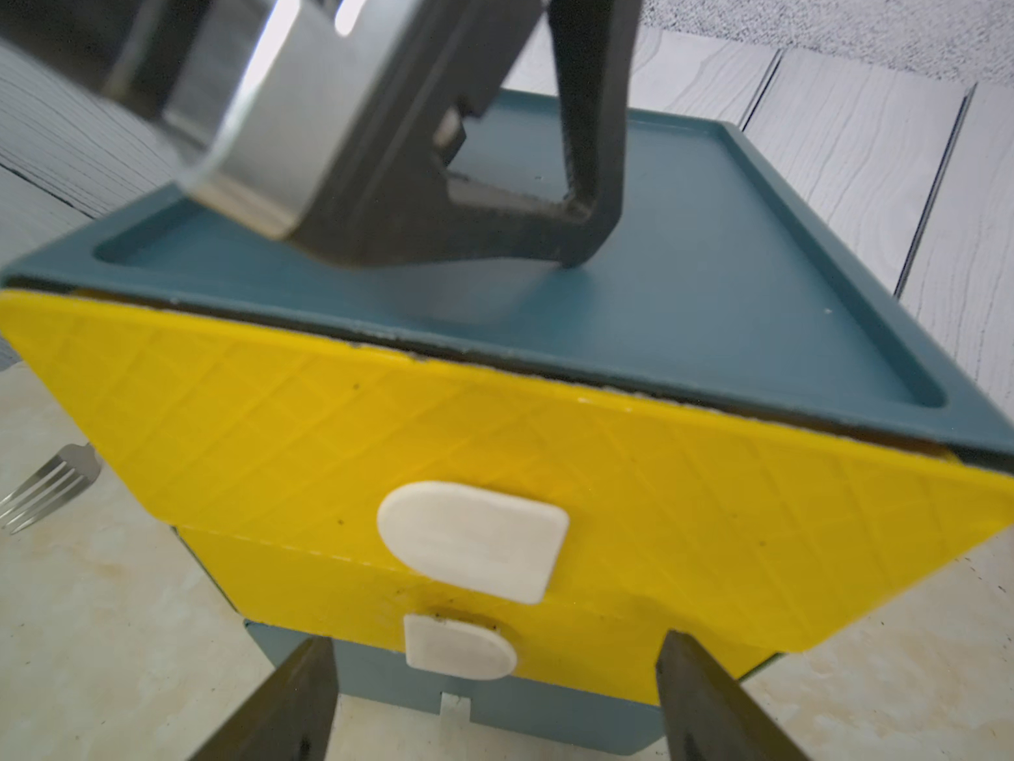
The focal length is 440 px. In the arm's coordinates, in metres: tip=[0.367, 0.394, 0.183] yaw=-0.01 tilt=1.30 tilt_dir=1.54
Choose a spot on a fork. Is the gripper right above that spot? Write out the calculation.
Fork: at (69, 472)
Spot straight below the gripper: below the image
Gap right in the image ~ -0.278 m
Gap up in the image ~ 0.145 m
Image right, in the arm's axes = (cos(yaw), sin(yaw)) = (cos(-0.01), sin(-0.01)) = (1.000, -0.010)
Image up, in the arm's axes = (-sin(yaw), cos(yaw)) = (0.010, 1.000)
Move = gap right * image right + gap up * image up = -0.278 * (1.000, -0.010) + 0.145 * (0.010, 1.000) = (-0.277, 0.148) m
Goal = tip + move = (0.367, 0.394) + (-0.277, 0.148) = (0.090, 0.542) m
Length of the move = sqrt((-0.277)**2 + 0.148**2) = 0.314 m
Lined up (within 0.02 m)? 0.314 >= 0.02, so no
